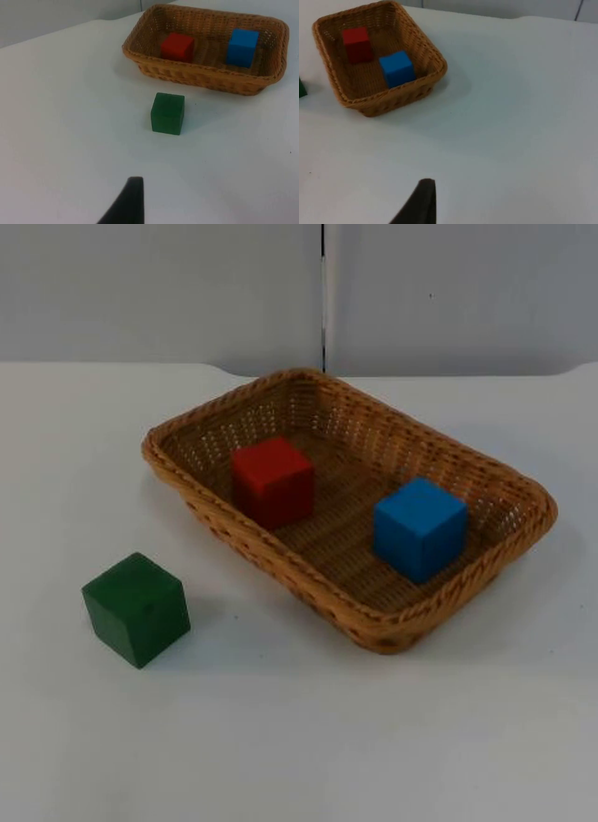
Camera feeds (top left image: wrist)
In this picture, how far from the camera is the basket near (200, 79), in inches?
About 20.8 in from the camera.
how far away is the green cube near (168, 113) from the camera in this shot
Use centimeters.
It's roughly 45.5 cm from the lens.
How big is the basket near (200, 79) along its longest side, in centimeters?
Best guess, 29.4 cm.
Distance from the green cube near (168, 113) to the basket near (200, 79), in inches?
That's roughly 4.6 in.
